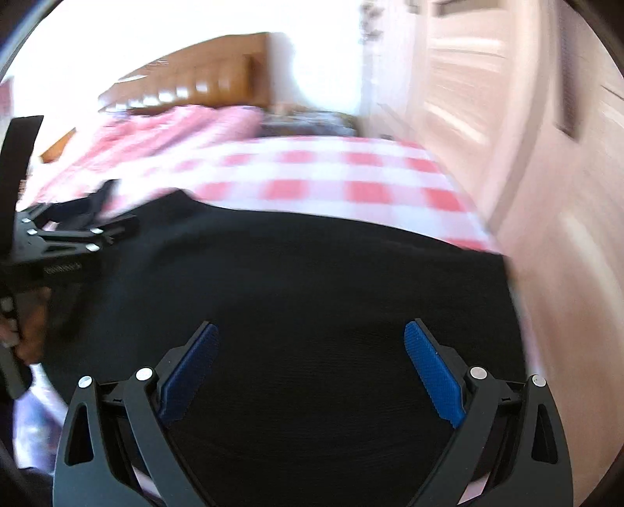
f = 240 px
- What depth would a depth sensor at the camera report for pixel (x=356, y=289) in inches?
- 7.2 inches
- Work out how far pixel (x=318, y=258) is from the camera's viewpoint. In inches, please.
- 8.0 inches
- Order pixel (x=452, y=149) and pixel (x=411, y=387) by distance to the camera: which is closest?
- Pixel (x=411, y=387)
- From where this photo was taken, how far away is pixel (x=310, y=285) in inches?
- 7.3 inches
- Looking at this photo, what's the depth of pixel (x=169, y=275) in inches?
- 7.7 inches
- Under 8 inches from the camera, pixel (x=374, y=318)?
- Yes
- What is the true 3D distance from pixel (x=169, y=275) to pixel (x=356, y=289) in inches?
- 6.6 inches
